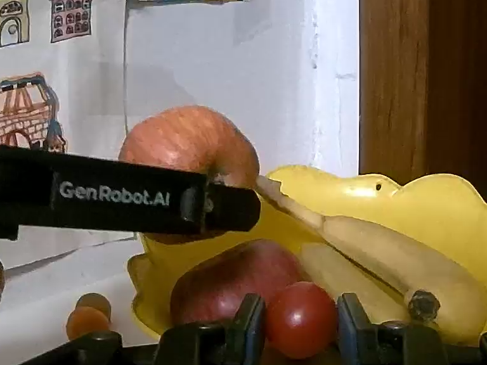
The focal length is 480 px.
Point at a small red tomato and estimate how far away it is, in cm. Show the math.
Location: (300, 319)
Opposite edges: (301, 281), (301, 360)
Apparent size = 360 - 281 = 79 px
Physical size ≈ 2.2 cm
Depth = focal length * physical size / apparent size = 480 * 2.2 / 79 = 13.4 cm
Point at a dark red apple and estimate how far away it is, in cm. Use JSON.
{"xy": [233, 278], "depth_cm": 18.3}
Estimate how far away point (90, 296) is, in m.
0.321
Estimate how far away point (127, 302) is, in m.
0.359
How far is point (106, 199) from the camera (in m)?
0.120
